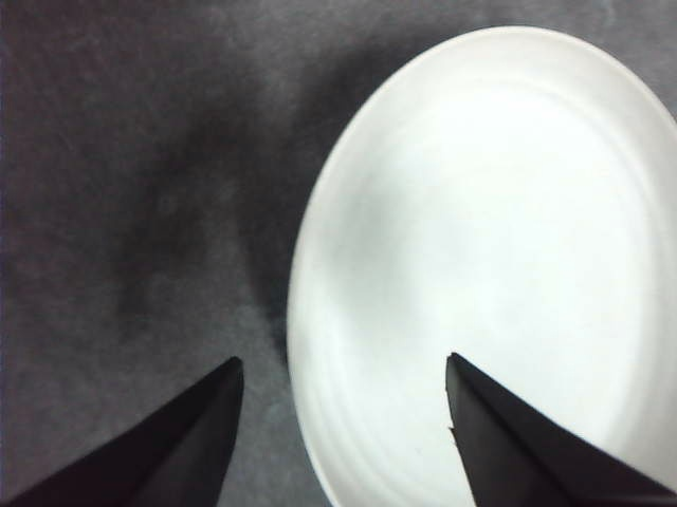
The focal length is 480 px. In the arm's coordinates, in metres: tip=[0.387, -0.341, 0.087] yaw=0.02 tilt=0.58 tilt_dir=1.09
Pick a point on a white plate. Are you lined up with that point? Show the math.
White plate: pixel (490, 222)
Going straight down, the gripper lands at: (315, 359)
Error right in the picture ≈ 0.077 m
Error up in the picture ≈ 0.053 m
Picture right, in the arm's axes = (cos(yaw), sin(yaw)) = (cos(0.02), sin(0.02)) = (1.000, 0.020)
Picture up, in the arm's axes = (-sin(yaw), cos(yaw)) = (-0.020, 1.000)
Move = error right × picture right + error up × picture up = 0.077 × (1.000, 0.020) + 0.053 × (-0.020, 1.000) = (0.076, 0.055) m
New position = tip + move = (0.387, -0.341) + (0.076, 0.055) = (0.463, -0.286) m
Length of the move = √(0.076² + 0.055²) = 0.094 m
Lined up (within 0.02 m)? 0.094 ≥ 0.02, so no
